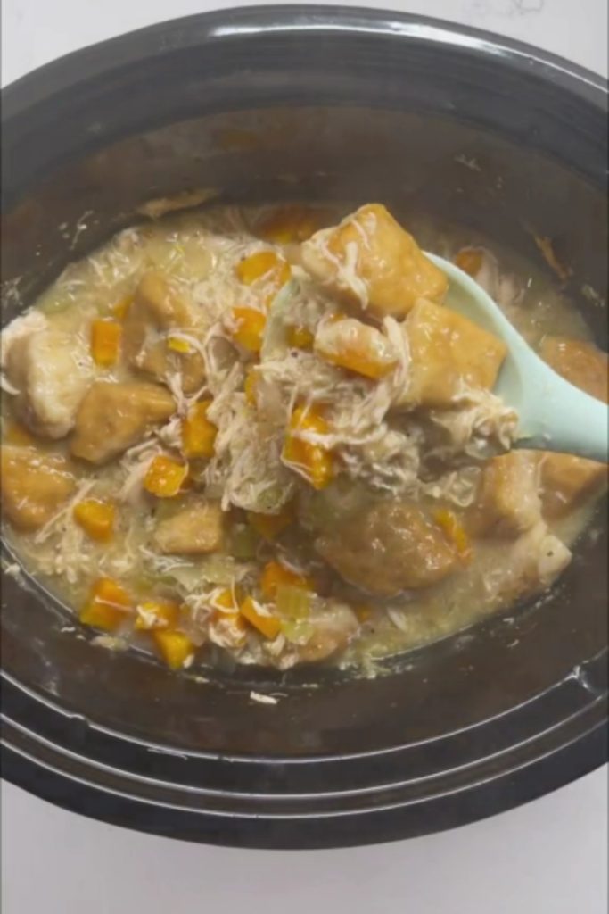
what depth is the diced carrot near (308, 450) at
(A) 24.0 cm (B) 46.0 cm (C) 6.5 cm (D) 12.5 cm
(B)
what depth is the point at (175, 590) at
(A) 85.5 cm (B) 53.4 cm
(B)
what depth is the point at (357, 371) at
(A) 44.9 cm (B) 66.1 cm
(A)
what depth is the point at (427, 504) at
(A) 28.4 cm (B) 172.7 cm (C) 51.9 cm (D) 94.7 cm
(C)
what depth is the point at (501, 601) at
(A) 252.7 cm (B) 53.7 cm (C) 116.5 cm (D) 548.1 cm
(B)
